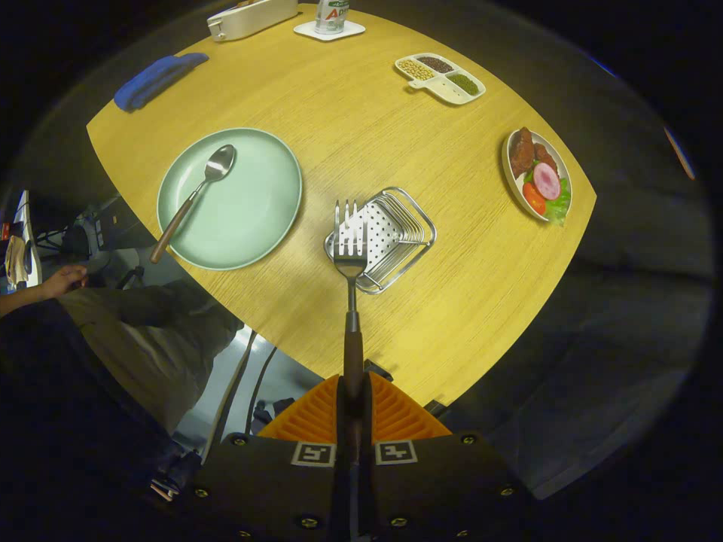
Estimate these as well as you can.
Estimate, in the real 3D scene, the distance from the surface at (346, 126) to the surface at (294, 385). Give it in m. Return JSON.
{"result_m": 1.174}
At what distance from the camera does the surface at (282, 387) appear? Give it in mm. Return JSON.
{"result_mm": 1029}
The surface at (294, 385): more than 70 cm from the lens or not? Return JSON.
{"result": true}
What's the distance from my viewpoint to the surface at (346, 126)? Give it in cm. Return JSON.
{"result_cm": 30.2}
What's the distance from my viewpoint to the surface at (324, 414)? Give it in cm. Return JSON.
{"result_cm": 9.3}
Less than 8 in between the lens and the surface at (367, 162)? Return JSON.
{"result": false}
